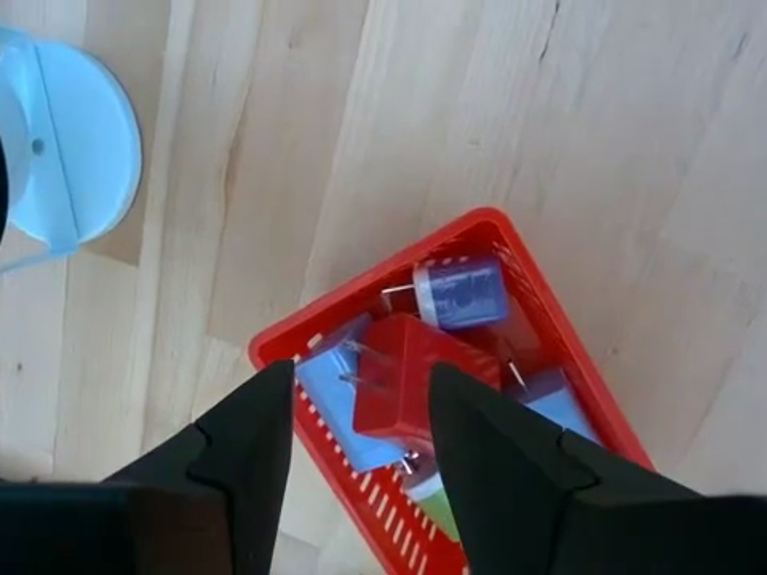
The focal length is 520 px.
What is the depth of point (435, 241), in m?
0.181
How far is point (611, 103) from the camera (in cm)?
20.2
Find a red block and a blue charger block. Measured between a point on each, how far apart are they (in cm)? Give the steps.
Red block: at (408, 345), depth: about 19.9 cm
Blue charger block: at (323, 369), depth: about 21.5 cm
Offset across the image: about 3.4 cm
Depth offset = 21.5 - 19.9 = 1.6 cm
Total distance = sqrt(offset across the image^2 + depth offset^2) = sqrt(3.4^2 + 1.6^2) = 3.8 cm
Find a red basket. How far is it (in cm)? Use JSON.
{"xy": [532, 337], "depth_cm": 23.1}
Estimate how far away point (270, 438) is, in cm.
7.9
